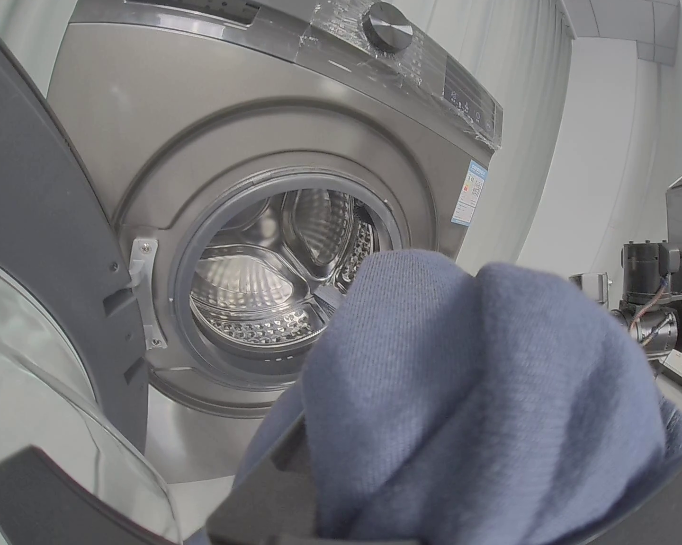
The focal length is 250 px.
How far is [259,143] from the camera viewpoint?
0.694 feet

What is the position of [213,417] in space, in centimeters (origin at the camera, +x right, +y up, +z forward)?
(-19.3, -21.8, 32.4)

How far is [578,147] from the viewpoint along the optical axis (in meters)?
1.484

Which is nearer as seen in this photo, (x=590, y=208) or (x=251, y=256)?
(x=251, y=256)

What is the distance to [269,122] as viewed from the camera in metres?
0.205

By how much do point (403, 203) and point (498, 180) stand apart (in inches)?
58.30

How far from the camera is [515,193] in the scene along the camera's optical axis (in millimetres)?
1544

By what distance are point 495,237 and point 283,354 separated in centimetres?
181.3

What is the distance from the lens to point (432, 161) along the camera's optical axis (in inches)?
12.06

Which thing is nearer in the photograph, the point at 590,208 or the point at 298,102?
the point at 298,102

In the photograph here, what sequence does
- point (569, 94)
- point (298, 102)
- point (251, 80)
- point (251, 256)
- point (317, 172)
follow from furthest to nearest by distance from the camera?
1. point (569, 94)
2. point (251, 256)
3. point (317, 172)
4. point (298, 102)
5. point (251, 80)

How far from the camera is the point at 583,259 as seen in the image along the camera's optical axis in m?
1.604

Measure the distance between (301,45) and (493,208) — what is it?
1.688 meters

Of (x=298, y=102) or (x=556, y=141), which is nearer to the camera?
(x=298, y=102)

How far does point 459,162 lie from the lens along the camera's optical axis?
0.332 m

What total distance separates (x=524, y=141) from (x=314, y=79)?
1937mm

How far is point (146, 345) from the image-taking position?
0.779ft

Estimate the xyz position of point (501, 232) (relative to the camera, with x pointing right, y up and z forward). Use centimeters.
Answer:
(125.4, 30.3, 166.9)

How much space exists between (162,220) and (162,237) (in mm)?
16

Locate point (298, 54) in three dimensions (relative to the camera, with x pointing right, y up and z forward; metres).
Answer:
(-0.043, 0.195, 0.172)

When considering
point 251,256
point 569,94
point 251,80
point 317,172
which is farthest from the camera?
point 569,94

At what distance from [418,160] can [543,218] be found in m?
2.430

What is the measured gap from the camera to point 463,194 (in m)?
0.369
